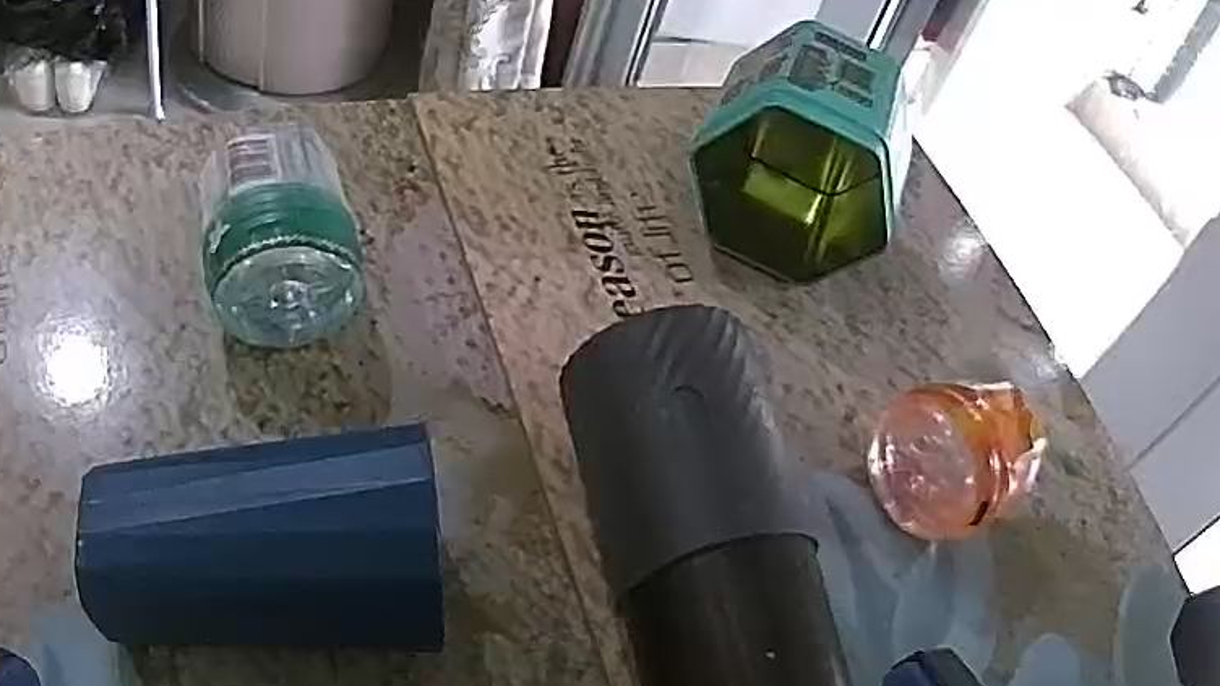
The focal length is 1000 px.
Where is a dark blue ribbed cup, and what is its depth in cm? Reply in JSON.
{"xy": [263, 540], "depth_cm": 29.7}
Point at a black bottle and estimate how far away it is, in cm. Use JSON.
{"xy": [709, 578], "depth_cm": 30.8}
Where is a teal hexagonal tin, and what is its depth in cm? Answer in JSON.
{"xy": [802, 156], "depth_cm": 43.3}
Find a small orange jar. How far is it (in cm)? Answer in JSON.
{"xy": [961, 456], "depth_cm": 36.5}
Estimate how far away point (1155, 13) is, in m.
1.992
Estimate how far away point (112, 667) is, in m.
0.323
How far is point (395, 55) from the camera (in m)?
1.709
